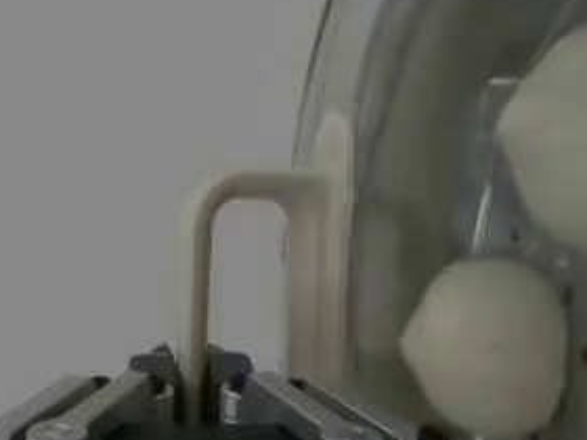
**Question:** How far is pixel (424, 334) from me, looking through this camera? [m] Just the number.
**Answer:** 0.30

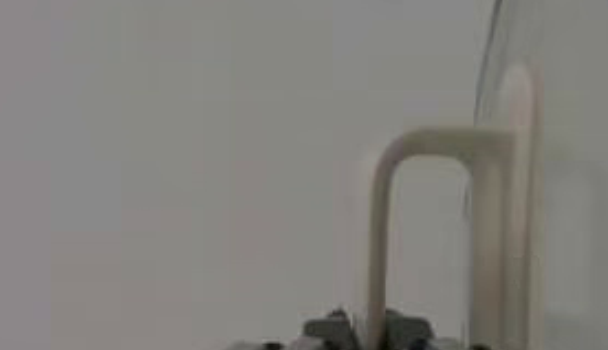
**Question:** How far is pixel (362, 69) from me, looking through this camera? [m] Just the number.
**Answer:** 0.55

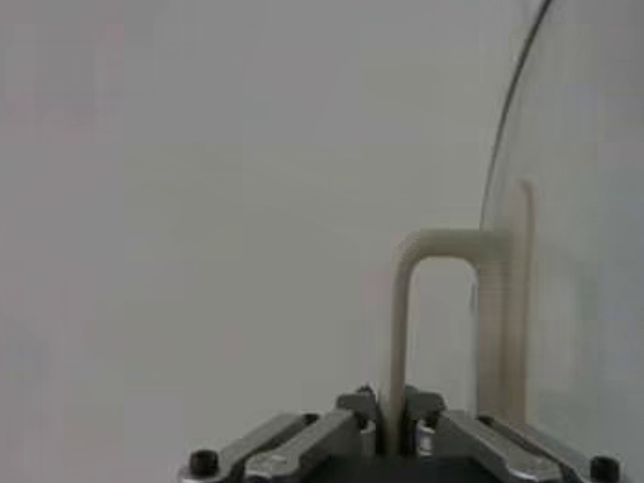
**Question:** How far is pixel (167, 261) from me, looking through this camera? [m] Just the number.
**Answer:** 0.57

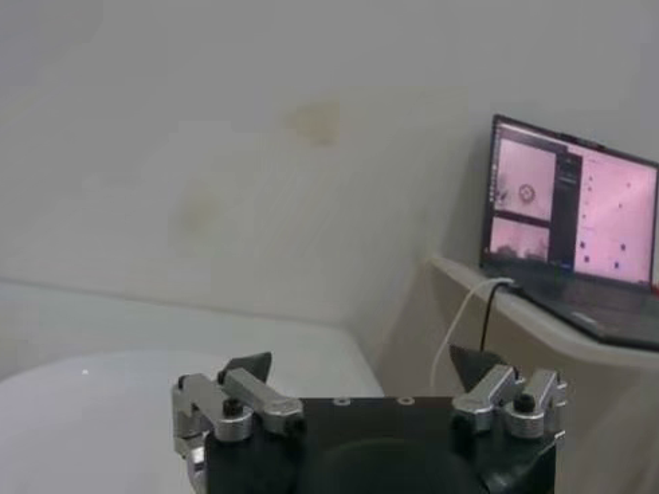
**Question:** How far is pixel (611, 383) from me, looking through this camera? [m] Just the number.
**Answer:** 0.90

